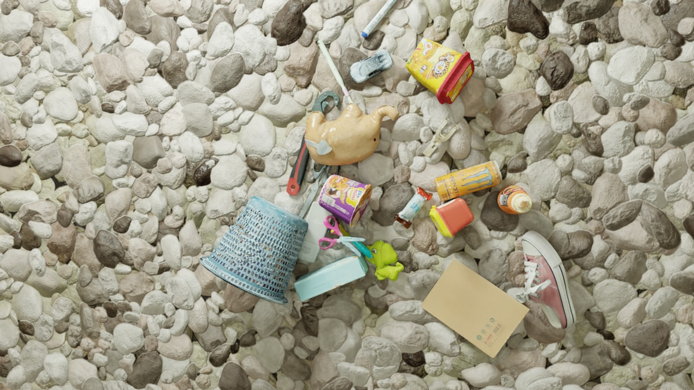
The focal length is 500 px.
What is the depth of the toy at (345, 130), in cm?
116.7
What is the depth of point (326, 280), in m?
1.18
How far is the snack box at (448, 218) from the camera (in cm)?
114.8
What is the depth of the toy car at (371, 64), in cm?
117.3
